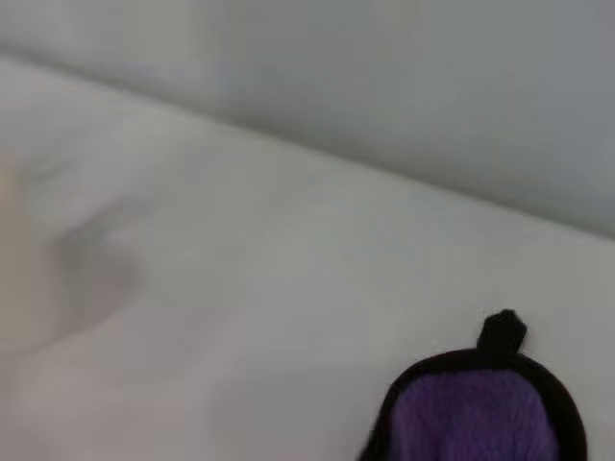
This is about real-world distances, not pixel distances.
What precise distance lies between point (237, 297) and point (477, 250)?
15.4 centimetres

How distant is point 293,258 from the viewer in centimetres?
37.4

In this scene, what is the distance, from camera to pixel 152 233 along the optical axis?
403mm

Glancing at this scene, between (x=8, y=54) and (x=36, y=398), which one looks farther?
(x=8, y=54)

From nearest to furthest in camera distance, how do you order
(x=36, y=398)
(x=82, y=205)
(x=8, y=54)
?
(x=36, y=398) → (x=82, y=205) → (x=8, y=54)

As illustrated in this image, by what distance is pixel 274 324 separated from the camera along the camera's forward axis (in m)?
0.332

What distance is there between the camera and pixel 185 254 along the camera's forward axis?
1.262 feet

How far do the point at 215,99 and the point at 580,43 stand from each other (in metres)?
0.279

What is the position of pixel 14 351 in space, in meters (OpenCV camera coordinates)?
(-0.168, 0.068, 0.330)

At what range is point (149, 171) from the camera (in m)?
0.462

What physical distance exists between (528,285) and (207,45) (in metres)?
0.288

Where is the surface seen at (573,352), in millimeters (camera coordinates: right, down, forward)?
(136, 64, 310)

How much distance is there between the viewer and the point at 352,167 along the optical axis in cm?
44.8

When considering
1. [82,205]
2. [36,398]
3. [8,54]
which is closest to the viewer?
[36,398]

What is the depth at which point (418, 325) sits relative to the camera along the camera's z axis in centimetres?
32.6

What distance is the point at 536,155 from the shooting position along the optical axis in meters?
0.375

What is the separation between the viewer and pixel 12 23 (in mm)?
544

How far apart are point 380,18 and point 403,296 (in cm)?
17.1

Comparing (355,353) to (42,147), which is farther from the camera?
(42,147)

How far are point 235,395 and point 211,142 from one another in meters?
0.250

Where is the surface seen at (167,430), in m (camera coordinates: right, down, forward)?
(-0.072, 0.098, 0.288)

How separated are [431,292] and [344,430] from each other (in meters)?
0.103

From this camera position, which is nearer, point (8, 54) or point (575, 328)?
point (575, 328)
